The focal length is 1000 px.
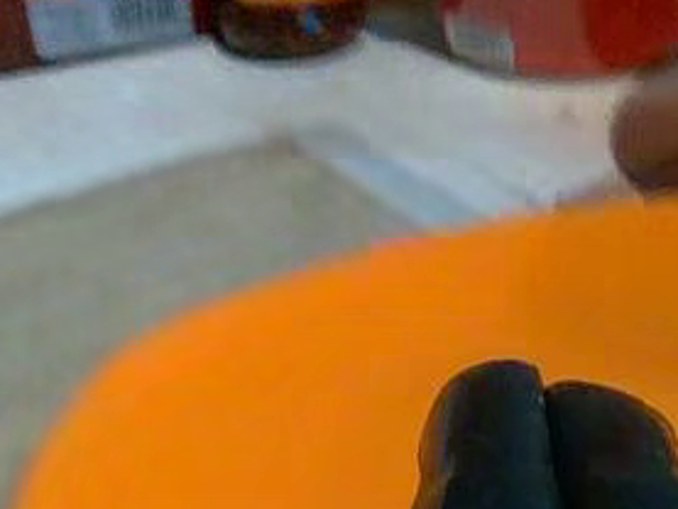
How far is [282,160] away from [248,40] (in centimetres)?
10.5

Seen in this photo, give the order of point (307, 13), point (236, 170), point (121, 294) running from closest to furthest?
point (121, 294) → point (236, 170) → point (307, 13)

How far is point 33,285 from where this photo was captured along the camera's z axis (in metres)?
0.27

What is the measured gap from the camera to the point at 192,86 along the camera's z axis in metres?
0.40

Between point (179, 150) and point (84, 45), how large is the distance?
0.10 metres

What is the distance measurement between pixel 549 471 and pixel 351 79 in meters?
0.34

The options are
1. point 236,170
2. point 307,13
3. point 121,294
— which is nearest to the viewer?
point 121,294

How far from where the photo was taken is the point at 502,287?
23.7 centimetres

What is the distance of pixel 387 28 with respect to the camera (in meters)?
0.45

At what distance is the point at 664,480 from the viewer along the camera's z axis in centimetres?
7.2

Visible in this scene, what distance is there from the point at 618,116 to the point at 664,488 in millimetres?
299

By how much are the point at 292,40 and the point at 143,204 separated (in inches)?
5.20

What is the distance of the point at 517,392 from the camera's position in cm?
9.0

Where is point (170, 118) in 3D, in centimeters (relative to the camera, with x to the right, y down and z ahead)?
(-6.0, -4.9, 37.5)

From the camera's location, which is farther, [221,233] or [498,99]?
[498,99]

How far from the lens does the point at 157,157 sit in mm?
346

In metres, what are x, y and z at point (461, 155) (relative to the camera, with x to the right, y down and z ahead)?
(0.042, -0.033, 0.334)

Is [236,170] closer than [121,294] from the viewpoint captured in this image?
No

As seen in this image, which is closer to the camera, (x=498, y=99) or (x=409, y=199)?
(x=409, y=199)

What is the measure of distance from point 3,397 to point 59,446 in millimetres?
45

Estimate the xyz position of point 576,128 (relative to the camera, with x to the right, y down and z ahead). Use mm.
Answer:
(84, -44, 348)

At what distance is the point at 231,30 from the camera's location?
42.0 cm

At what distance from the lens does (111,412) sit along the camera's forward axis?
199mm
